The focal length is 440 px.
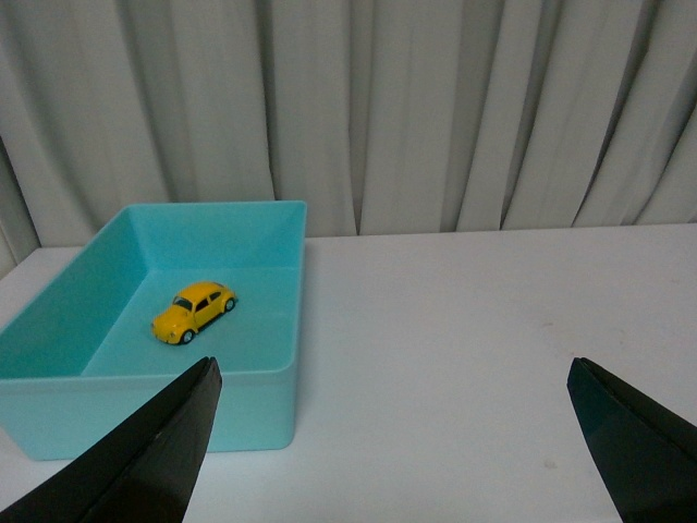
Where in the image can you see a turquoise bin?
(263, 376)

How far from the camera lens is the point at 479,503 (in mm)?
330

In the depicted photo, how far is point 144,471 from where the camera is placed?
70 millimetres

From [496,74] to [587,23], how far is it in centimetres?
12.1

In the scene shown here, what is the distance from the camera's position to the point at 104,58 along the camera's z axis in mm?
497

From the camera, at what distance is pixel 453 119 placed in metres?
0.581

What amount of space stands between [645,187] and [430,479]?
573mm

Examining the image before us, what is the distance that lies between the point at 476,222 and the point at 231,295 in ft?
1.234

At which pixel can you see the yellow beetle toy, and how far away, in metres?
(193, 311), 0.453 metres

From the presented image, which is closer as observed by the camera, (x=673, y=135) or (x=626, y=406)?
(x=626, y=406)

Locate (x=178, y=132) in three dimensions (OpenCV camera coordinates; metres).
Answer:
(-0.221, -0.176, 0.562)

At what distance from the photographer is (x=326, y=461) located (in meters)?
0.358

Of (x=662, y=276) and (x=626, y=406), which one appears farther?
(x=662, y=276)

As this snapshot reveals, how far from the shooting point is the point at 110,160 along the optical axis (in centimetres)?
57.3

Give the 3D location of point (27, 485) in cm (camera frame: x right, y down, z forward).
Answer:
(-25.4, 17.3, 34.2)

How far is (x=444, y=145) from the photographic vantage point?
59.4 cm

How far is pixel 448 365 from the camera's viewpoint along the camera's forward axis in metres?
0.455

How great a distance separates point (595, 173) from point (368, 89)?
37.2 cm

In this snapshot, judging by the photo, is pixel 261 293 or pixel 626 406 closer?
pixel 626 406
